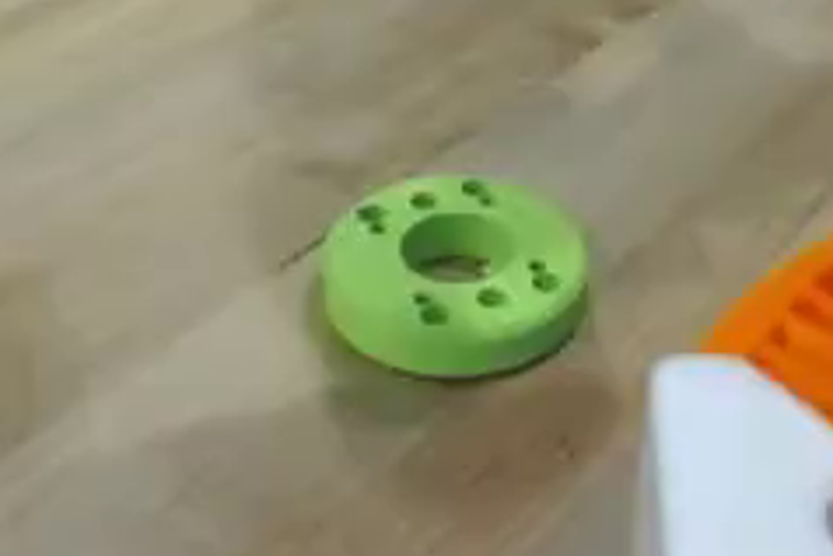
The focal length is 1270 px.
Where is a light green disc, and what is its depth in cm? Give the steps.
Pixel: (449, 253)
Endpoints: (323, 276), (586, 276)
Span in the image = 586 - 323 = 263 px
Physical span ≈ 8.5 cm
Distance = focal length × physical span / span in the image = 1270 × 8.5 / 263 = 41.0 cm
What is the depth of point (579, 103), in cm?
54.3
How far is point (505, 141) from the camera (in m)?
0.52
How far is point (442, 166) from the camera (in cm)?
49.8
